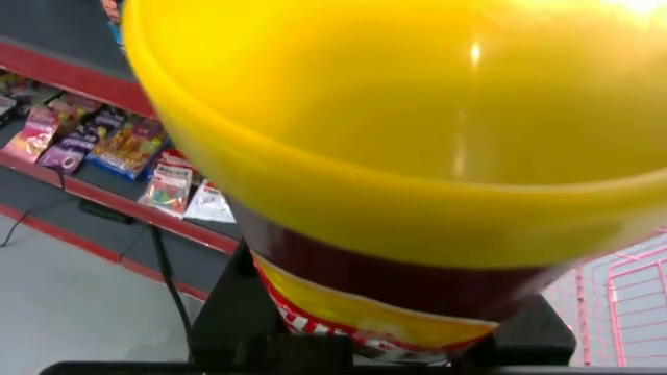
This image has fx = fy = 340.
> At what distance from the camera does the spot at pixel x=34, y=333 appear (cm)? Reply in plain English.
Looking through the camera, the spot at pixel x=34, y=333 is about 112.5 cm away.
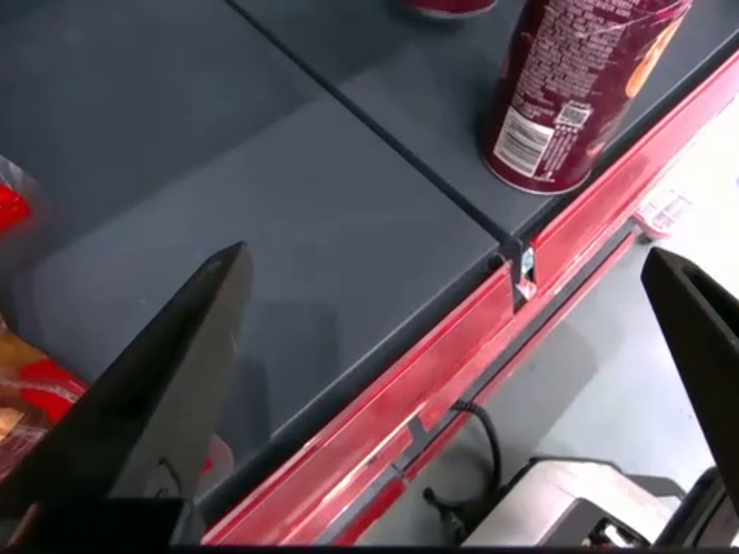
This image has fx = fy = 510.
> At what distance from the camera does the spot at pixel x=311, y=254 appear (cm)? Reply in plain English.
Looking through the camera, the spot at pixel x=311, y=254 is about 24.8 cm away.
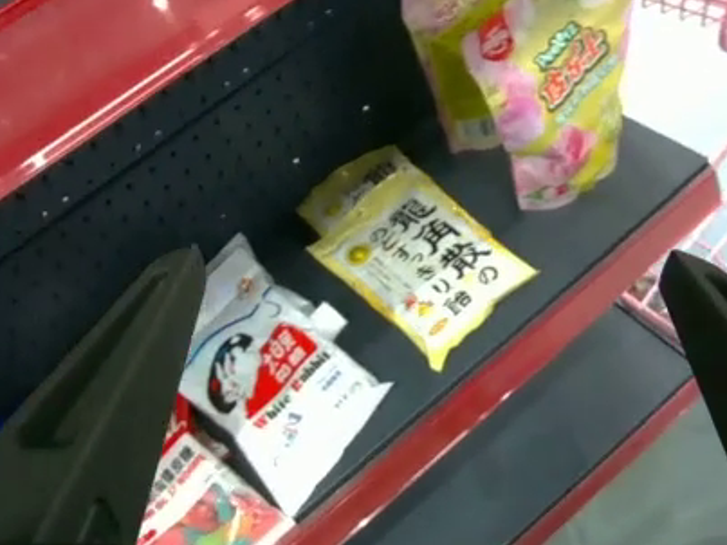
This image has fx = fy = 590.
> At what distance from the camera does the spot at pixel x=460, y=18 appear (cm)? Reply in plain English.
Looking through the camera, the spot at pixel x=460, y=18 is about 55.3 cm away.
